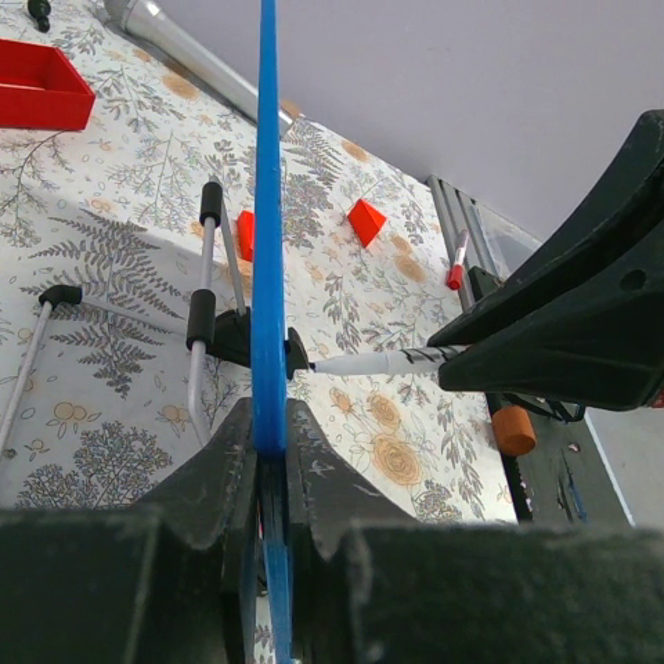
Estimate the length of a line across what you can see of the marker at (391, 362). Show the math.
Physical size ~ 5.6 cm
Edges: (312, 368), (450, 358)
Apparent size = sqrt((450 - 312)**2 + (368 - 358)**2) = 138 px
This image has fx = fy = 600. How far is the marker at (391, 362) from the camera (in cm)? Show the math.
Depth = focal length * physical size / apparent size = 600 * 5.6 / 138 = 24.3 cm
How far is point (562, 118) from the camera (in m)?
0.777
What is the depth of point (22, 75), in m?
0.468
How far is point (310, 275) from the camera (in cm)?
50.9
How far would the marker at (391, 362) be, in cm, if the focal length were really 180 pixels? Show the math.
Depth = focal length * physical size / apparent size = 180 * 5.6 / 138 = 7.3 cm
